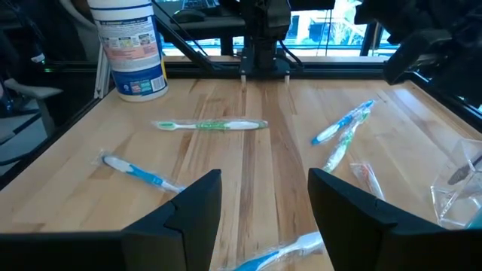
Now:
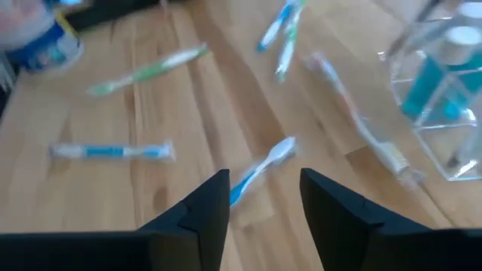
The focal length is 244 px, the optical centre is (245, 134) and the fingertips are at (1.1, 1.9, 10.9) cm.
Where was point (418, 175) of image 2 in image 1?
out of view
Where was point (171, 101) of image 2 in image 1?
[220, 156]
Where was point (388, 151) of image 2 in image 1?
out of view
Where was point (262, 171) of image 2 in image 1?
[284, 255]
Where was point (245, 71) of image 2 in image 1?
[295, 156]
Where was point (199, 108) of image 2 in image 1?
[242, 171]
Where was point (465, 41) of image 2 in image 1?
out of view
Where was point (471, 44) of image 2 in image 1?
out of view
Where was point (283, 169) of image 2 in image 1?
[305, 263]
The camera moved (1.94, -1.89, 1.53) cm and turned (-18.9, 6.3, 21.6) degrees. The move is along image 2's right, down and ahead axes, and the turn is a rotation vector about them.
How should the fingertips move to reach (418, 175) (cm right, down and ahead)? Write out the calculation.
In image 1: out of view, so can't triangulate
Depth by eye ≈ 21.6 cm
Right of the camera ≈ 15.5 cm
Down from the camera ≈ 3.6 cm
From the fingertips = (right, down, depth) - fingertips = (15.5, 3.6, 21.6) - (1.1, 1.9, 10.9) = (14.4, 1.7, 10.7) cm
Between the fingers? no
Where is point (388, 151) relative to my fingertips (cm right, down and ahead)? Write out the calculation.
In image 1: out of view, so can't triangulate
Depth by eye ≈ 23.1 cm
Right of the camera ≈ 13.7 cm
Down from the camera ≈ 1.6 cm
From the fingertips = (right, down, depth) - fingertips = (13.7, 1.6, 23.1) - (1.1, 1.9, 10.9) = (12.6, -0.3, 12.2) cm
Between the fingers? no
